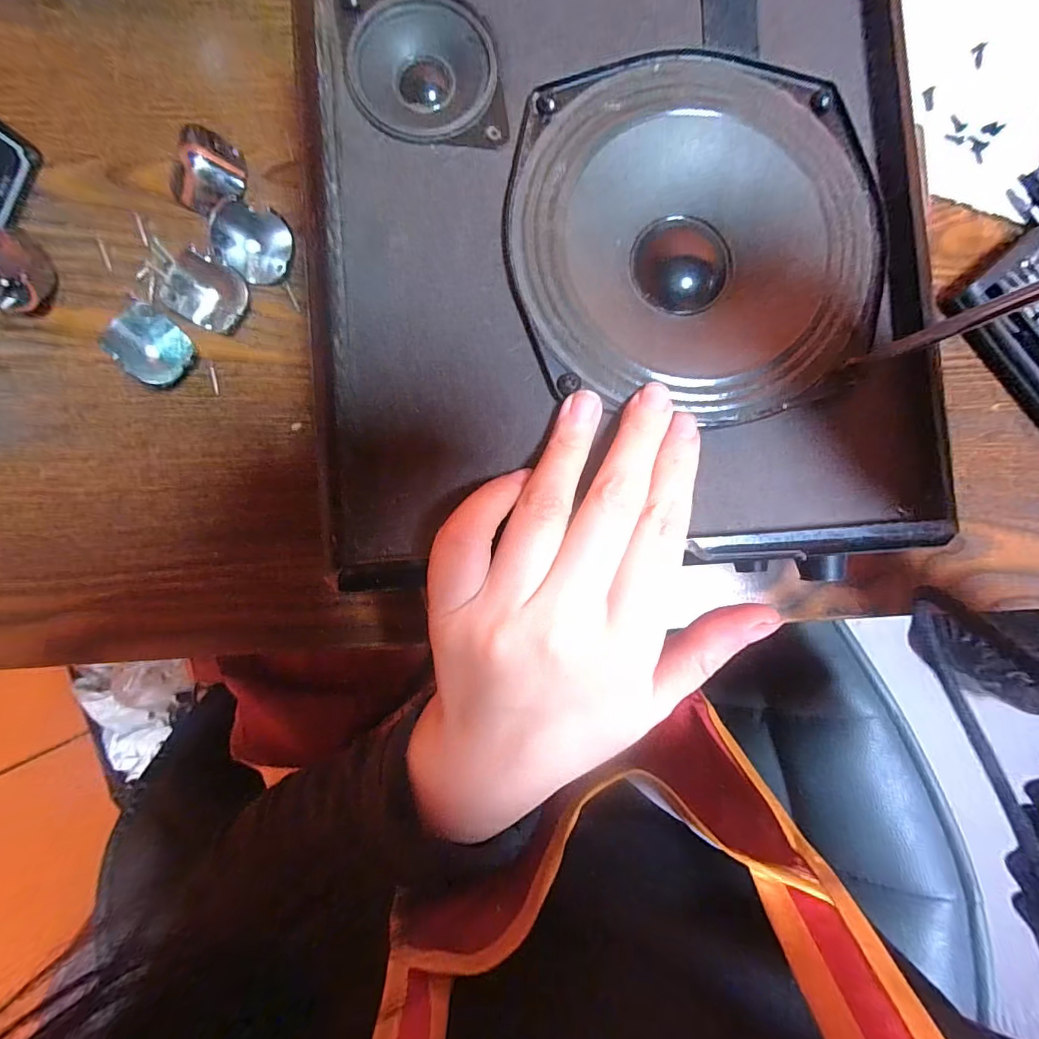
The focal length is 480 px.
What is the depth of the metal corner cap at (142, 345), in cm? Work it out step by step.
Edge pixels: (114, 317), (184, 377)
True span ≈ 4.3 cm
Span in pixels = √((184 - 114)² + (377 - 317)²) = 92 px
Distance = focal length · true span / span in pixels = 480 · 4.3 / 92 = 22.4 cm
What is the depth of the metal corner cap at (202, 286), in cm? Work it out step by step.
Edge pixels: (165, 270), (246, 316)
True span ≈ 4.4 cm
Span in pixels = √((246 - 165)² + (316 - 270)²) = 93 px
Distance = focal length · true span / span in pixels = 480 · 4.4 / 93 = 22.7 cm
